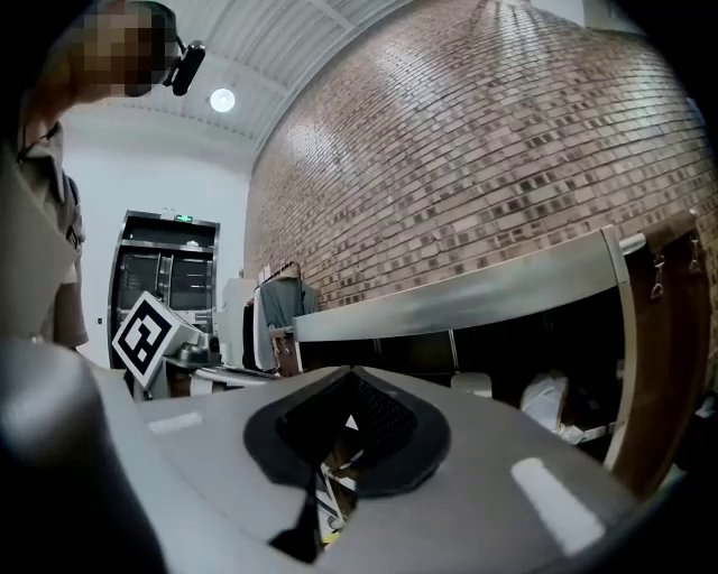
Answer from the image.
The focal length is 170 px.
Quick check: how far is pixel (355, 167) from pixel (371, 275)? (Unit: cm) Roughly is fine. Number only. 83
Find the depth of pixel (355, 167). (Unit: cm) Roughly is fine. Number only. 111
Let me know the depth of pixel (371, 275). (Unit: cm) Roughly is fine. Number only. 98
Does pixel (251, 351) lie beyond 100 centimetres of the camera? Yes
